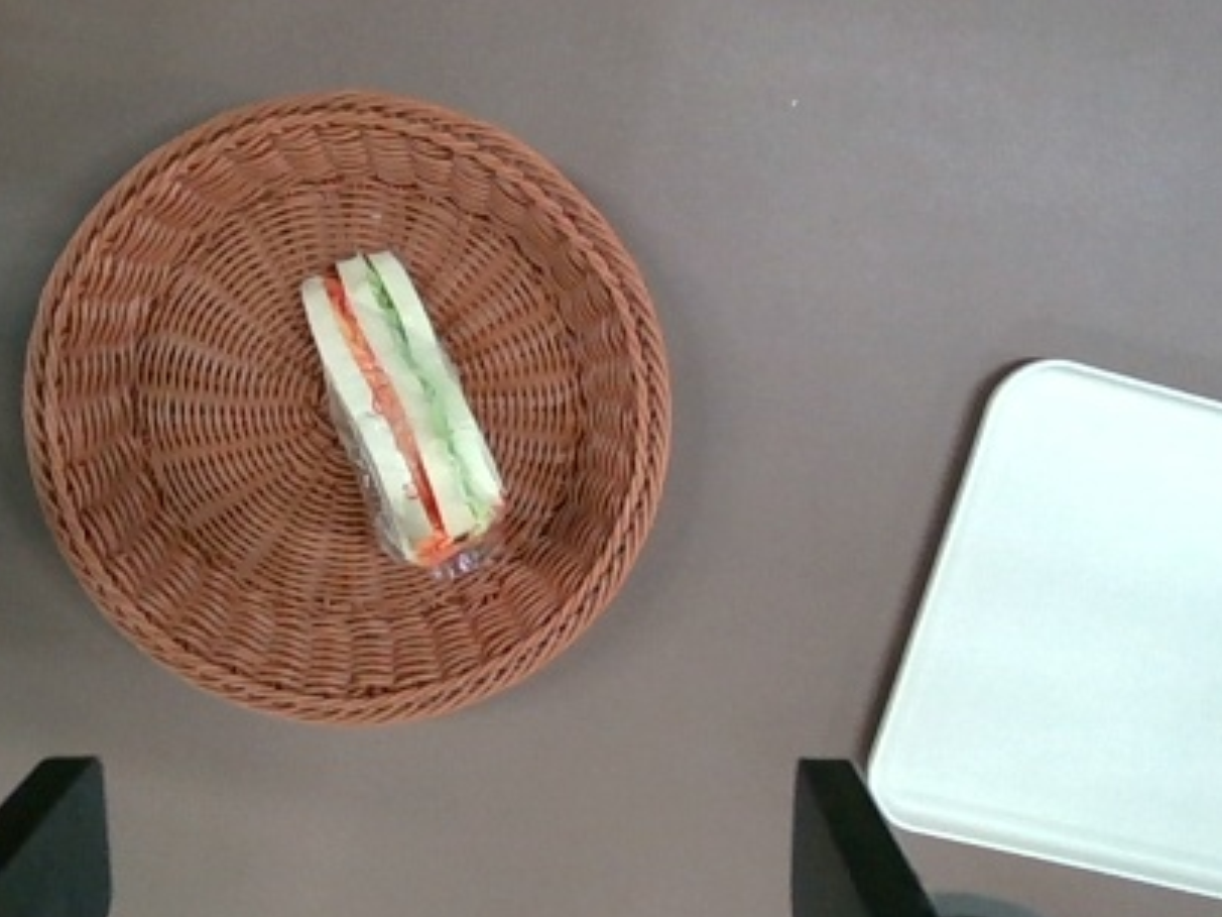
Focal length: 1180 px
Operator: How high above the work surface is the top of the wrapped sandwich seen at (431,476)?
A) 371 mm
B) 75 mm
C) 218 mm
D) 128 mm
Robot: D) 128 mm
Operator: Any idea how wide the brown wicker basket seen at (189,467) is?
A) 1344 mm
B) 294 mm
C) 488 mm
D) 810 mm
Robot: B) 294 mm
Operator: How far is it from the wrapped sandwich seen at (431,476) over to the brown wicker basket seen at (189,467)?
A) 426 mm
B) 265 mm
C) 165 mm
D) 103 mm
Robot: C) 165 mm
